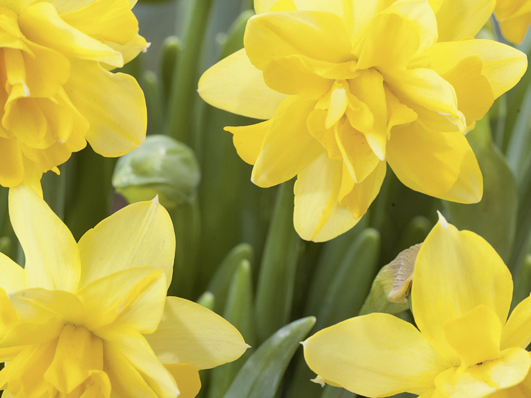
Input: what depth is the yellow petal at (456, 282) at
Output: 17.6 centimetres
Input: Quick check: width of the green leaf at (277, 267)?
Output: 0.7 centimetres
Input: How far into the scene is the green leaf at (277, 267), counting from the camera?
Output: 22.2 centimetres
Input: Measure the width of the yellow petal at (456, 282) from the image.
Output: 1.7 centimetres
